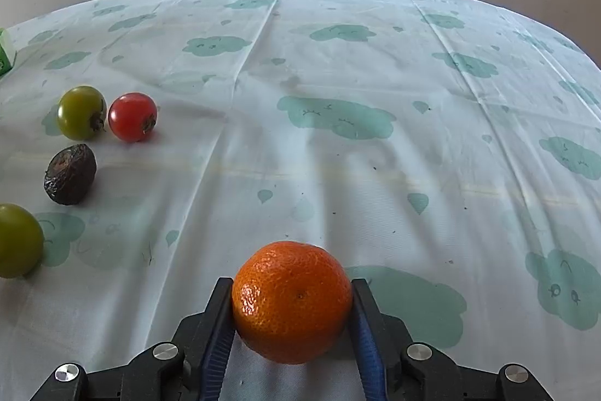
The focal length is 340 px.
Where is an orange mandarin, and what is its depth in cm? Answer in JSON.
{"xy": [291, 301], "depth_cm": 9.5}
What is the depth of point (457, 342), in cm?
11.2
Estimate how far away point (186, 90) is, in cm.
22.7
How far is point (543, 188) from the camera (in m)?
0.16
